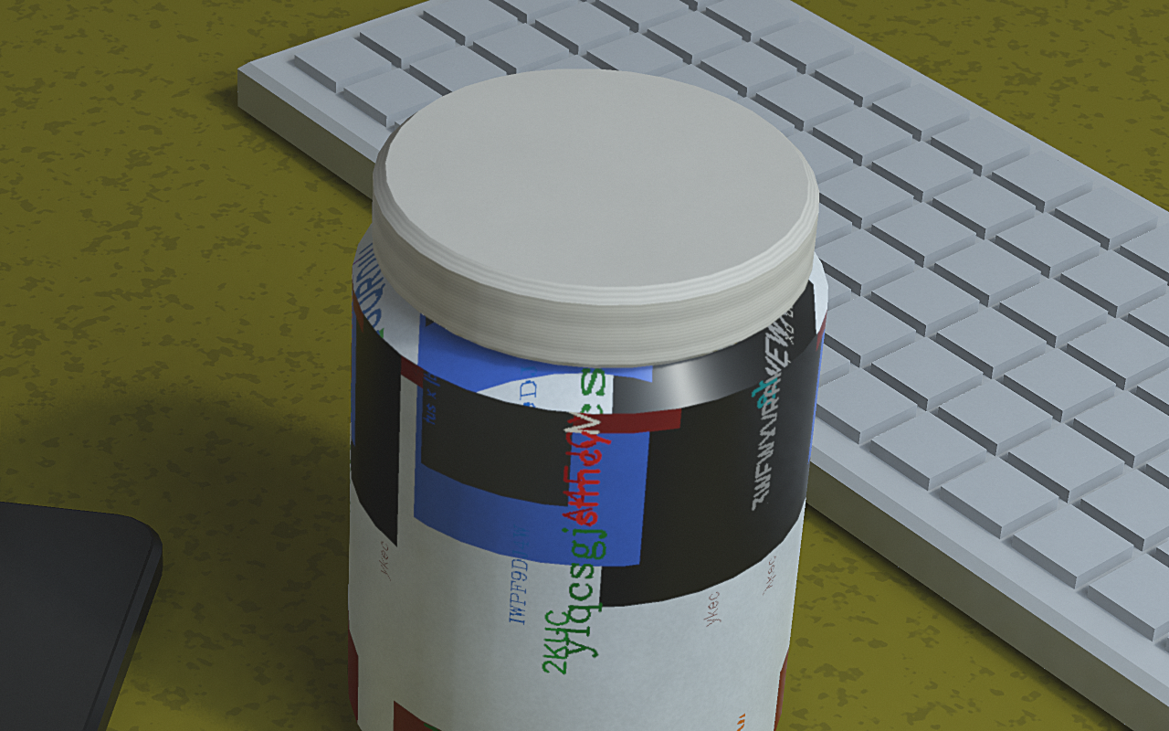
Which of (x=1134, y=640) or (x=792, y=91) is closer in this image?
(x=1134, y=640)

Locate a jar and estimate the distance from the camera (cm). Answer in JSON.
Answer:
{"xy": [581, 410], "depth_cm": 48.5}

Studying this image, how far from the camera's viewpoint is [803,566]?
60.7cm

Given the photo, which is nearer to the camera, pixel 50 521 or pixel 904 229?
pixel 50 521

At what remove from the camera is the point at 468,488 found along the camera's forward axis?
499mm

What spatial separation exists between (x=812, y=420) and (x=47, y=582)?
151mm

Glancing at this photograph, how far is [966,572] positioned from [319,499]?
127 mm

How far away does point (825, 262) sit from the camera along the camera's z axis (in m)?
0.667

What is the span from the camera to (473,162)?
507 mm

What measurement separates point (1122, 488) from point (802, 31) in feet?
0.613

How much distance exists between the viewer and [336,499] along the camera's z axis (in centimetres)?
61.7

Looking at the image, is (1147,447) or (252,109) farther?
(252,109)

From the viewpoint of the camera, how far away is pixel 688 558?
506 millimetres

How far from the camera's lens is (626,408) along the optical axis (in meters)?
0.486

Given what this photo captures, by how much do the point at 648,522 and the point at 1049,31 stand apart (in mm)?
333

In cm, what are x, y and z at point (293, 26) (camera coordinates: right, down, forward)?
(-7.2, -8.4, 77.6)

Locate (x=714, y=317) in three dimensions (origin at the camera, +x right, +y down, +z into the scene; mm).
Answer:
(20, -7, 485)

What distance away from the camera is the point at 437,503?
1.655 feet
